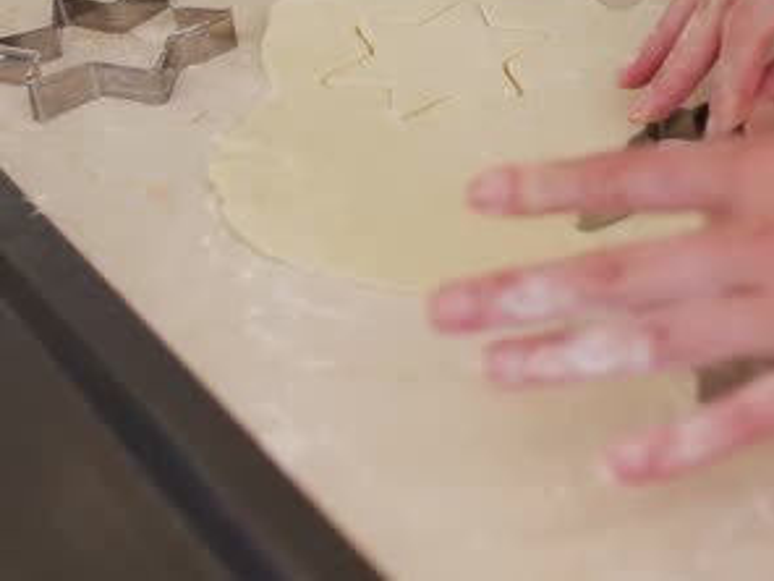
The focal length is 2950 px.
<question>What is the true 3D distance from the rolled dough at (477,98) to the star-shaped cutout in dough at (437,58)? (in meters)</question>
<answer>My estimate is 0.028 m.</answer>
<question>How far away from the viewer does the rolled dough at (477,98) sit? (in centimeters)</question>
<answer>About 100.5 cm.</answer>
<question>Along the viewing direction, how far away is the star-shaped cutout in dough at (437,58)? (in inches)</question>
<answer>Around 40.3 in.</answer>
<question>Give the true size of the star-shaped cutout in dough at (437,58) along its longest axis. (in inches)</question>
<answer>Roughly 3.1 in.</answer>
